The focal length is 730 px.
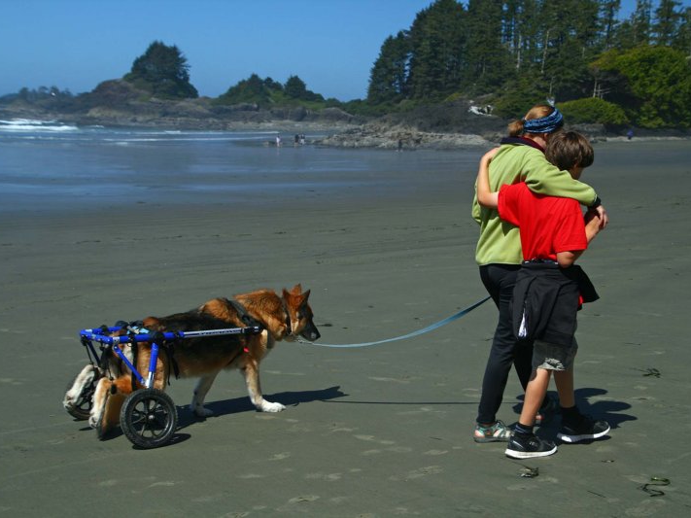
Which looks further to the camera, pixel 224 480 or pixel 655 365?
pixel 655 365

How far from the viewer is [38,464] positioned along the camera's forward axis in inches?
162

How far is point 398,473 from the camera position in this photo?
3891 millimetres

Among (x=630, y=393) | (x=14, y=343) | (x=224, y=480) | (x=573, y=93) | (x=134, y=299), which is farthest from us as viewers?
(x=573, y=93)

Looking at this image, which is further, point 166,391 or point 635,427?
point 166,391

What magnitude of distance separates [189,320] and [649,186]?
60.8ft

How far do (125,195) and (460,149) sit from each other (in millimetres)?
31590

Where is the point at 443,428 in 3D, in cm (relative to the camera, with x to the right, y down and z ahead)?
(63, 108, 462)

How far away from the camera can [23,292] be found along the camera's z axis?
852 cm

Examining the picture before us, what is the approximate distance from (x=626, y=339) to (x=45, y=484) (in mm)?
4968

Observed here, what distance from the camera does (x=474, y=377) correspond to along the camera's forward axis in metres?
5.75

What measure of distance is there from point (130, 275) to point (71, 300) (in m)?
1.28

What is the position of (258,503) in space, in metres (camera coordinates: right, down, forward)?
(-0.43, 1.19, 3.56)

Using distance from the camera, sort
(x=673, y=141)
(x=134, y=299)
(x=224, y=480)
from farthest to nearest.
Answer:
(x=673, y=141)
(x=134, y=299)
(x=224, y=480)

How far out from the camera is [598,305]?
7.84 m

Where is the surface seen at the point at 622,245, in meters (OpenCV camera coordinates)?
(4.29, -0.21, 11.19)

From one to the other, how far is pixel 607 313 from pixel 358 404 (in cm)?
356

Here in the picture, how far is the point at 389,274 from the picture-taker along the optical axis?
951 centimetres

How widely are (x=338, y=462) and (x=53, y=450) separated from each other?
1694 mm

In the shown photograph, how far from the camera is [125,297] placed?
8280 millimetres

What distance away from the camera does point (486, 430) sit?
170 inches

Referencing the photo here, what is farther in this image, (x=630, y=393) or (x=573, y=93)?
(x=573, y=93)

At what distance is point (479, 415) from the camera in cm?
436
